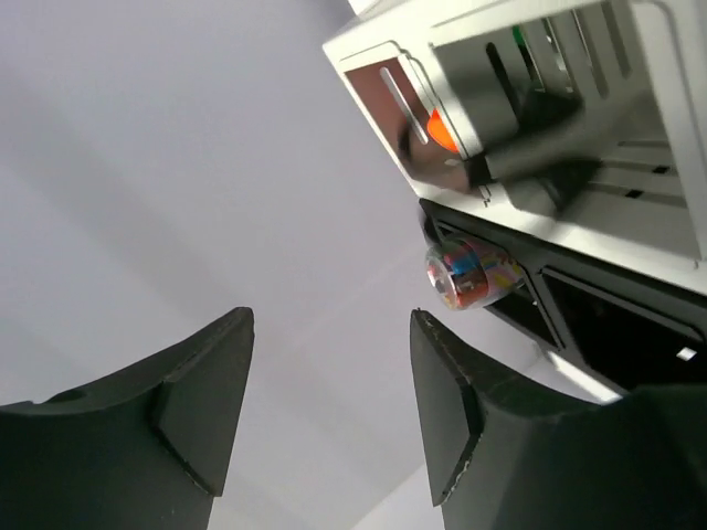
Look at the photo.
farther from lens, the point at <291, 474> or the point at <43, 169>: The point at <291, 474>.
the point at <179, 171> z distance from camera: 49.3 centimeters.
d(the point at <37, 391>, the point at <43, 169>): 27.3 centimeters.
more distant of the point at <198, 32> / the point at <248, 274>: The point at <248, 274>.
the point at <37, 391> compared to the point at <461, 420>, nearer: The point at <461, 420>.
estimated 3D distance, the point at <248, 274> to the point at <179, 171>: 15.2 centimeters.
